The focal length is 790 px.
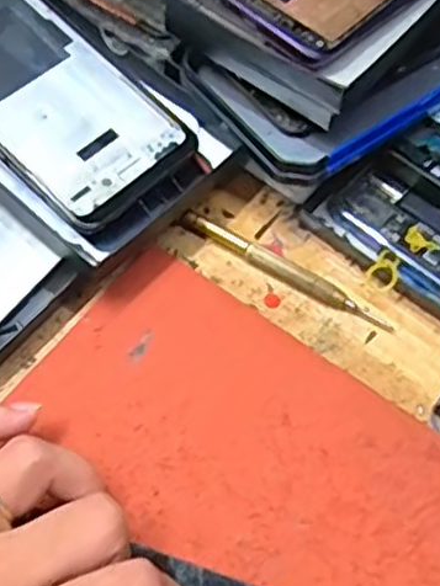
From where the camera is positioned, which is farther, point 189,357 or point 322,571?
point 189,357

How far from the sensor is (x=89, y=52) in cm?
36.9

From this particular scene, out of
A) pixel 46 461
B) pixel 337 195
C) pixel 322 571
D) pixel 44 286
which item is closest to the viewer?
pixel 46 461

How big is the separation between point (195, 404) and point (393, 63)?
0.610ft

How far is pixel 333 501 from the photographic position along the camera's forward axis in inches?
12.38

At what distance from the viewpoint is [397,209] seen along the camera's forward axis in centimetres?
37.6

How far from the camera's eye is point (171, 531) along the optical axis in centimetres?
30.4

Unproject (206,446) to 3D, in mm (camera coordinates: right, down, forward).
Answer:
(-6, 61, 322)

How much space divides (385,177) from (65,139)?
0.506ft

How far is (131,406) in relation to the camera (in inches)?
12.89

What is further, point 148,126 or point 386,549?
point 148,126

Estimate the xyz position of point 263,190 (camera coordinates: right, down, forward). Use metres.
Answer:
(0.021, -0.051, 0.389)

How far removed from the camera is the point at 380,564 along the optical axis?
30.4 cm

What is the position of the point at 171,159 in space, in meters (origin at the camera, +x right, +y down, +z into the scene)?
(-0.022, -0.060, 0.352)

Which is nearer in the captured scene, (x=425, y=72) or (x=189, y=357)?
(x=189, y=357)

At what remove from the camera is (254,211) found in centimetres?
38.5

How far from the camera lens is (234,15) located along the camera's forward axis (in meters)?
0.343

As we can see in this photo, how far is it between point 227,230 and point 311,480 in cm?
12.1

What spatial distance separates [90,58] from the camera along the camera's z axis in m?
0.368

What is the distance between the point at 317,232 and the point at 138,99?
0.105 meters

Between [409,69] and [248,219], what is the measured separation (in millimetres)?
107

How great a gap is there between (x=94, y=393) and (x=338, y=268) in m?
0.128

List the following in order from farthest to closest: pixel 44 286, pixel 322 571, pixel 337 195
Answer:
pixel 337 195 → pixel 44 286 → pixel 322 571
